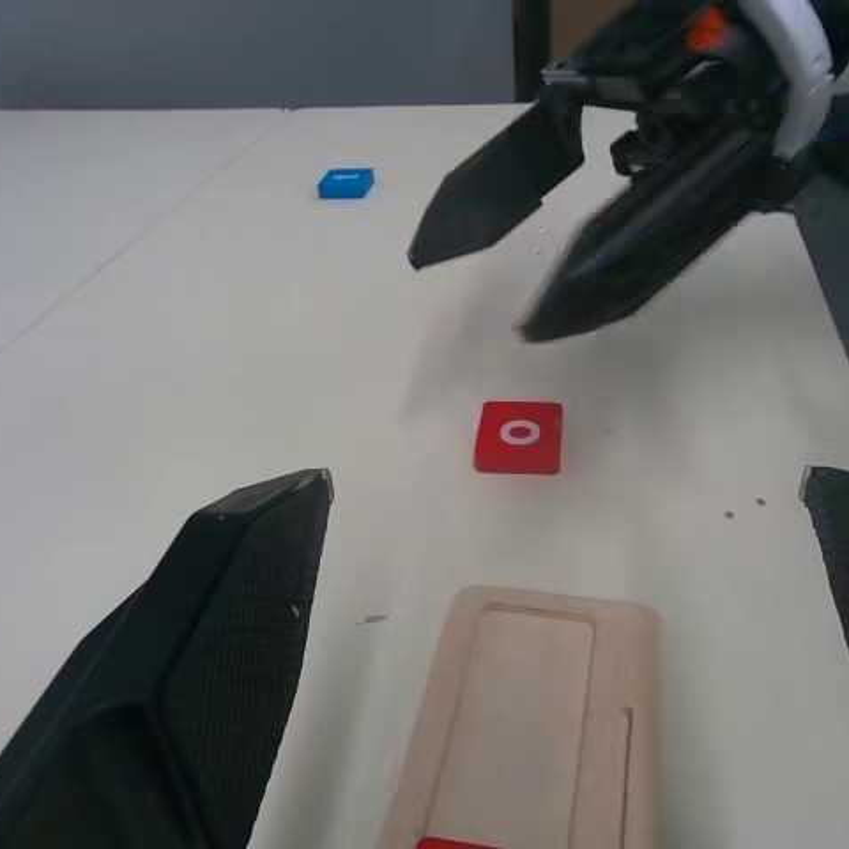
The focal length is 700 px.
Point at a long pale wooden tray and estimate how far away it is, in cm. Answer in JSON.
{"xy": [533, 743], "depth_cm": 18.7}
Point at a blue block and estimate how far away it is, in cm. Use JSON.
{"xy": [344, 181], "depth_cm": 48.6}
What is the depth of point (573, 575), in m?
0.232
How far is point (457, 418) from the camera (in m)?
0.297
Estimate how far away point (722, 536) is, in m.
0.243
